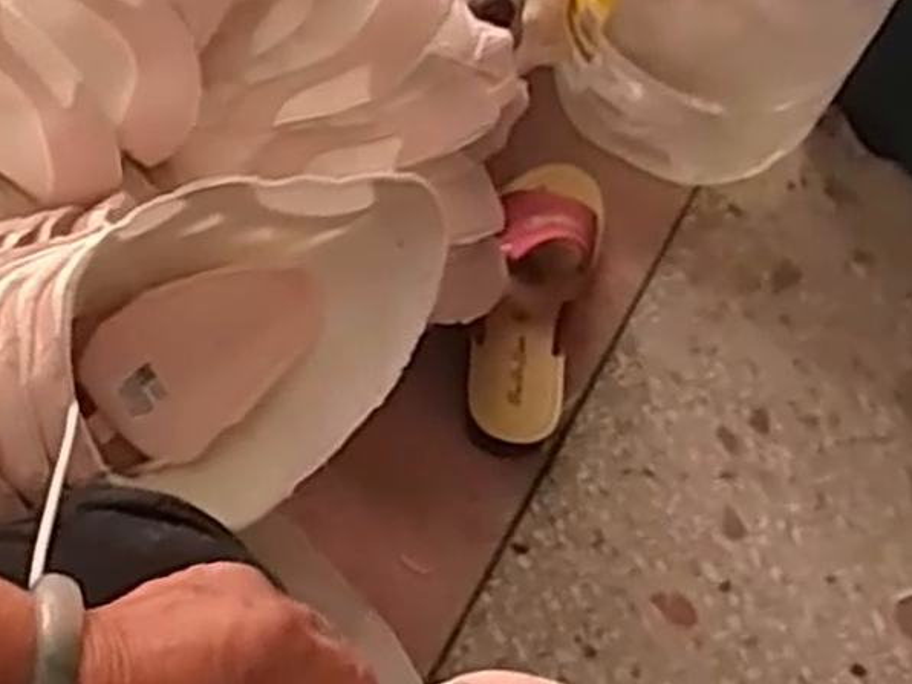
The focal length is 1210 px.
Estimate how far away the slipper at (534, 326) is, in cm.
83.8
